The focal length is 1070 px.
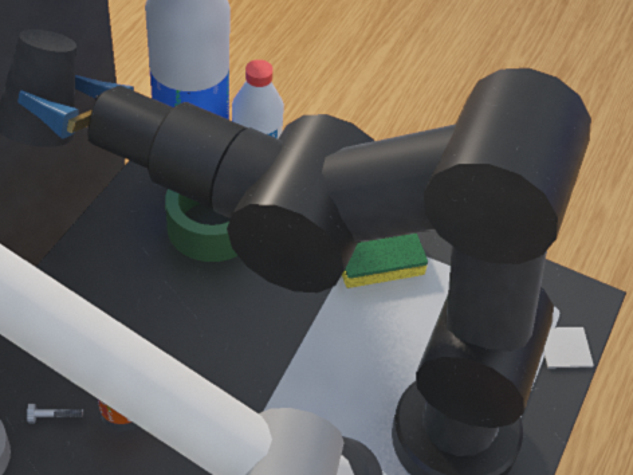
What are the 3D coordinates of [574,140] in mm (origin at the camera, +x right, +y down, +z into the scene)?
(187, -70, 768)

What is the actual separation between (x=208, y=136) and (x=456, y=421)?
1.180ft

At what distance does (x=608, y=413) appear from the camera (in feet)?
6.196

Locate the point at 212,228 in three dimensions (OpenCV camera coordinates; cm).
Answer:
(-11.5, -0.9, 118.4)

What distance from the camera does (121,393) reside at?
2.248 ft

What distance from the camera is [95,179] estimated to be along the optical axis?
4.824 ft

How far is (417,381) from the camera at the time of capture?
94.0cm

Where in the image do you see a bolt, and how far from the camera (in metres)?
[51,413], 1.065 metres

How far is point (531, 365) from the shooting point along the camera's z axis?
36.07 inches

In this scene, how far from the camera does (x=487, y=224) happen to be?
0.763m

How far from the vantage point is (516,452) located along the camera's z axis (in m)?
1.045

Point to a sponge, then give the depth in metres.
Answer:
(385, 260), 1.199 metres

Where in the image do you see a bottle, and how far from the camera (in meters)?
(188, 32), 1.105 meters

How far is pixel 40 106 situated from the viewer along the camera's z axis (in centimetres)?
88.4

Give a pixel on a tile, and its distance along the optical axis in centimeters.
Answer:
[567, 348], 116.6 centimeters
